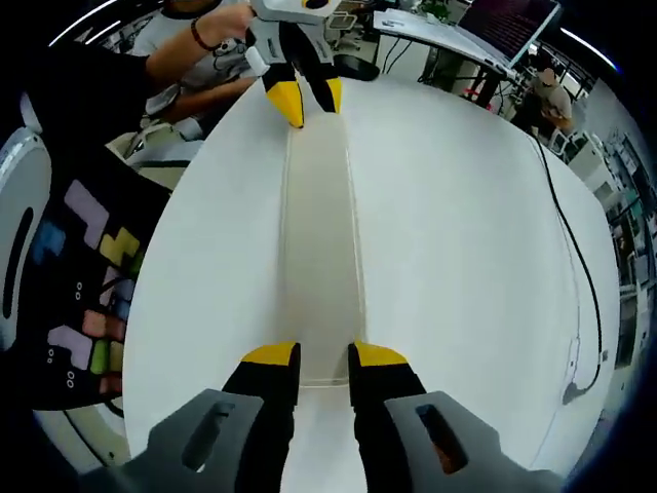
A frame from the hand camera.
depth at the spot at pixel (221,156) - 21 cm
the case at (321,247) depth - 15 cm
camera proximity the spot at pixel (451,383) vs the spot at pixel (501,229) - The spot at pixel (451,383)
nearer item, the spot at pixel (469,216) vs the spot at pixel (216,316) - The spot at pixel (216,316)
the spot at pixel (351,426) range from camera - 12 cm
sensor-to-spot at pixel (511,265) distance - 17 cm
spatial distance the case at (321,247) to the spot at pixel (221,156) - 17 cm
